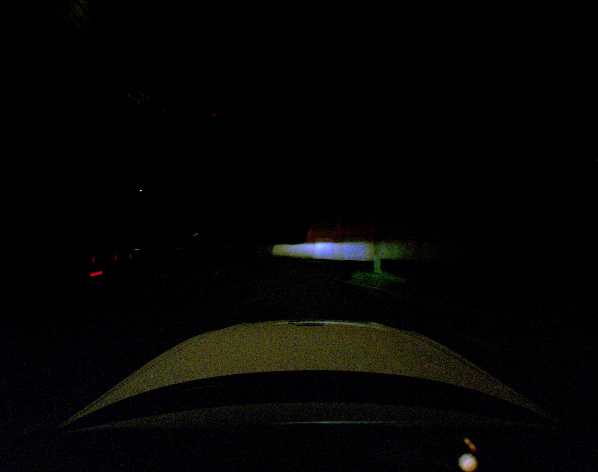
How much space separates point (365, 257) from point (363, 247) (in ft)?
2.45

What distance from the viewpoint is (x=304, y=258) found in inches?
864

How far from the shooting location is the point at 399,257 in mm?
15613

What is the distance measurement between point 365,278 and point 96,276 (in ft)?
23.4

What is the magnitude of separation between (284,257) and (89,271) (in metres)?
20.2

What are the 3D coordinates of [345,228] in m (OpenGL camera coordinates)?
(3.60, 0.50, -18.83)

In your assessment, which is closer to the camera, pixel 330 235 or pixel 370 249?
pixel 370 249

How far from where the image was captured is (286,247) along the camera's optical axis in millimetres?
24000

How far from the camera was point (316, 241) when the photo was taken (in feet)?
70.1

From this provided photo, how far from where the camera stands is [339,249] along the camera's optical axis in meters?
19.2

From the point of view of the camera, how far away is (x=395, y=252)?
52.6 feet

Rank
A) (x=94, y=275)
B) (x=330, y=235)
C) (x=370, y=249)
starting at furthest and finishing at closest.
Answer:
1. (x=330, y=235)
2. (x=370, y=249)
3. (x=94, y=275)

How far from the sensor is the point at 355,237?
18.7 m

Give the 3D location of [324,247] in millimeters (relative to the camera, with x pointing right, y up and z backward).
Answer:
(1940, -1207, -20912)

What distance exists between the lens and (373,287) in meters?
6.97

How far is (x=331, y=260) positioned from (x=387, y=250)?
539 cm

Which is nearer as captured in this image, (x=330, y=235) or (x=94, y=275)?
(x=94, y=275)

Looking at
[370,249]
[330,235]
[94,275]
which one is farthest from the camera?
[330,235]

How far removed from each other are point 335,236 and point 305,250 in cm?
386

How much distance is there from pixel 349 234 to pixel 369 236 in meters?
1.81

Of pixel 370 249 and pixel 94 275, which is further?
pixel 370 249

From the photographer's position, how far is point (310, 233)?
71.2 ft

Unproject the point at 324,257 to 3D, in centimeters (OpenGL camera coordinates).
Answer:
(195, -211, -2086)
